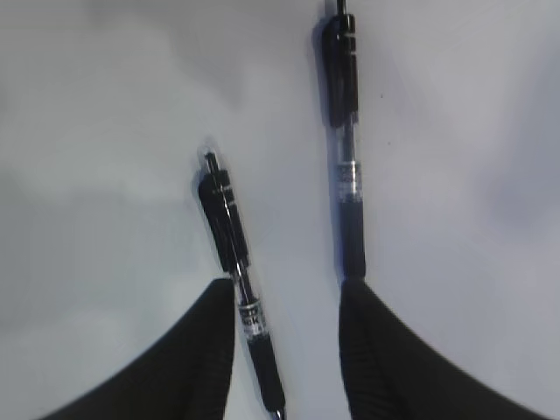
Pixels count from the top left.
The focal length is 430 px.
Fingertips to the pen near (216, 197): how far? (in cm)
9.2 cm
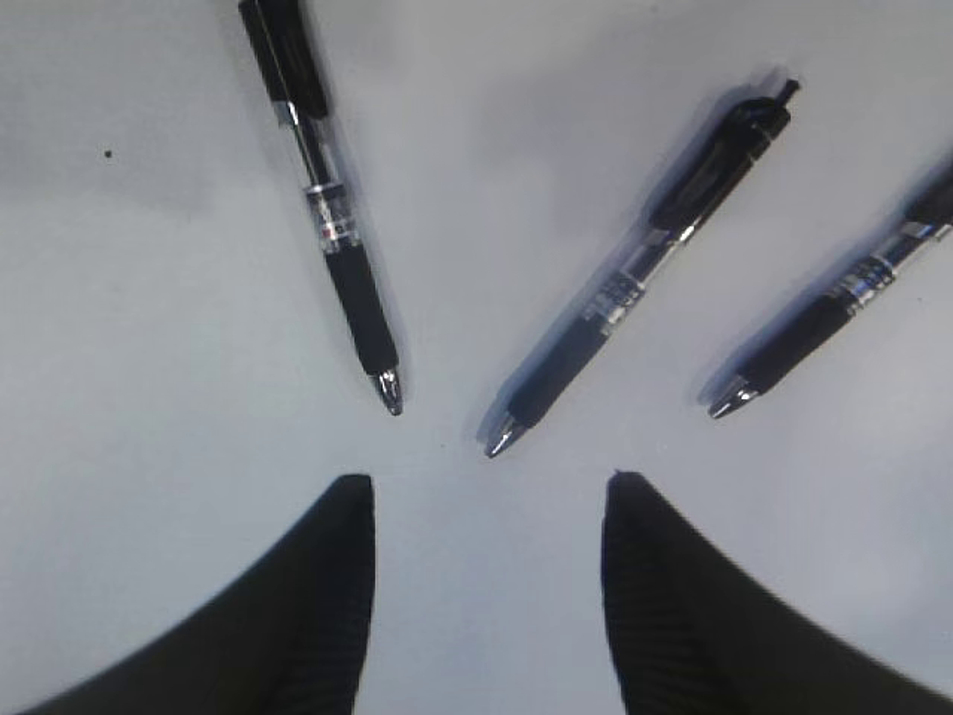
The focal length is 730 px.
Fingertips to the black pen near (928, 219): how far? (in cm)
19.5 cm
